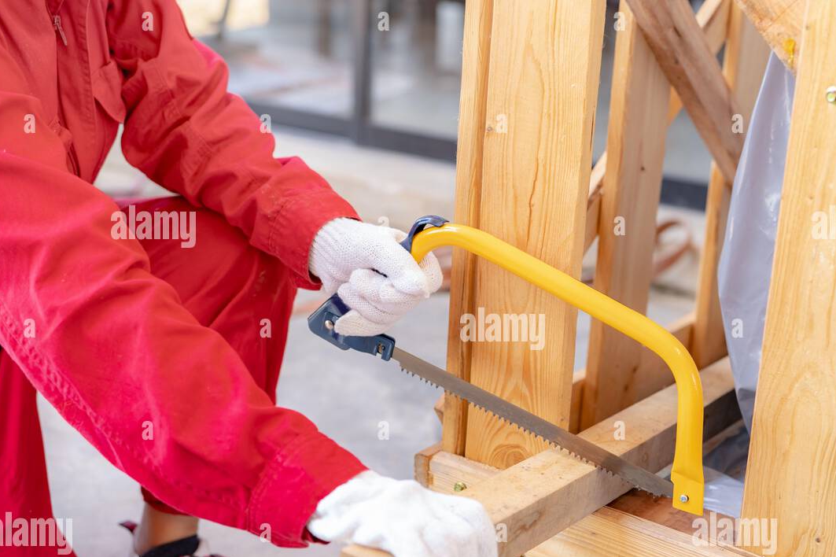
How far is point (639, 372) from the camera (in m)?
1.813
